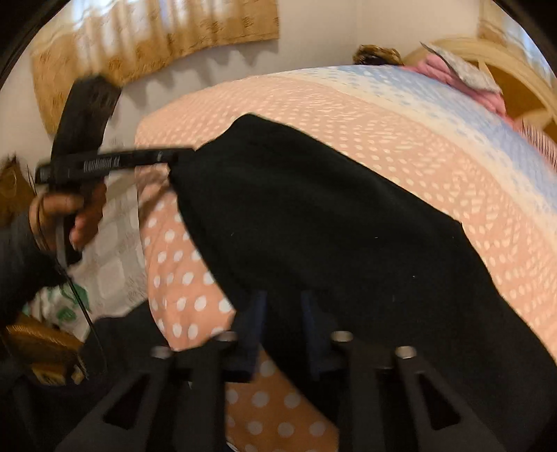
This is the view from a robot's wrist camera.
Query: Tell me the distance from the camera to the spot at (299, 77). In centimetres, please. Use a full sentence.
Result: Along the camera's viewing axis, the spot at (299, 77) is 48.1cm out.
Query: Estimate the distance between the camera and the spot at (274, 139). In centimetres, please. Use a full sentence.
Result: From the lens, the spot at (274, 139) is about 21.0cm away.
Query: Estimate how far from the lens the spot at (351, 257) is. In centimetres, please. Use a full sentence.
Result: Seen from the camera, the spot at (351, 257) lies at a depth of 14.4cm.
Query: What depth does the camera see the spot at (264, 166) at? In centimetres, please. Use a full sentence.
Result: The camera sees the spot at (264, 166) at a depth of 19.9cm.
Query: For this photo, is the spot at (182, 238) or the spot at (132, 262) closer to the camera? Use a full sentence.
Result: Of the spot at (132, 262) and the spot at (182, 238), the one nearer the lens is the spot at (182, 238).
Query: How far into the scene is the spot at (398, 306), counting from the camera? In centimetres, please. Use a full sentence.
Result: As far as I can tell, the spot at (398, 306) is 12.1cm from the camera.
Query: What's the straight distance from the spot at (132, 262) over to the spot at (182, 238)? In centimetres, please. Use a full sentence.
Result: The distance from the spot at (132, 262) to the spot at (182, 238) is 103.4cm.
